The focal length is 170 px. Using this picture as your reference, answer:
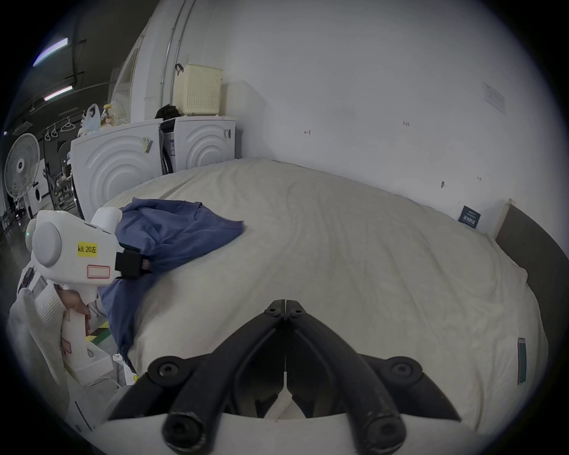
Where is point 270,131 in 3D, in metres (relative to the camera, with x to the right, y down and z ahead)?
(-0.112, -0.774, 1.206)

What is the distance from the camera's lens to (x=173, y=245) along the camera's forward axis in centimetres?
28.6

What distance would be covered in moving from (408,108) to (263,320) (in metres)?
1.23

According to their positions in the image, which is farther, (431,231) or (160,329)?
(431,231)

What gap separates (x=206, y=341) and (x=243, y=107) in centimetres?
163.3

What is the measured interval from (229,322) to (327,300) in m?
0.15

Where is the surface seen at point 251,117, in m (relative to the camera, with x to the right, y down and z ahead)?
(-0.284, -0.950, 1.236)

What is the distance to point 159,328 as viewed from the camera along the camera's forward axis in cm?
16.8

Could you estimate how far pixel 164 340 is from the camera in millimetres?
155

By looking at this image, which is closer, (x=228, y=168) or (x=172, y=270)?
(x=172, y=270)

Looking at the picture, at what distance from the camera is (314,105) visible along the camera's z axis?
37.74 inches

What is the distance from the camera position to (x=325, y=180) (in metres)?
0.84

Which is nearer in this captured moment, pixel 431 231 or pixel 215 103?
pixel 431 231

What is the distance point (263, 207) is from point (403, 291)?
414 millimetres

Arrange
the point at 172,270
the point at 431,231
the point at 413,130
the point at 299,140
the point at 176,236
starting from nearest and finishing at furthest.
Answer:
the point at 172,270, the point at 176,236, the point at 431,231, the point at 413,130, the point at 299,140

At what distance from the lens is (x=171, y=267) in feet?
0.86

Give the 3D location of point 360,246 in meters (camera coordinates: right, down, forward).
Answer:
(0.178, 0.043, 0.369)

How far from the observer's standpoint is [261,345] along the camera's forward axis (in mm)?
65

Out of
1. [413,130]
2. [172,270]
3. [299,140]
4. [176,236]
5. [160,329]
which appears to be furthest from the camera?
[299,140]

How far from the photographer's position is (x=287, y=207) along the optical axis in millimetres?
501

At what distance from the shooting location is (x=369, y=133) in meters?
0.86

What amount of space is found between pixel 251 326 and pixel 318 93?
129.5 cm

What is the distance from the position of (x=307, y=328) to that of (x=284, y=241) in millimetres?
286
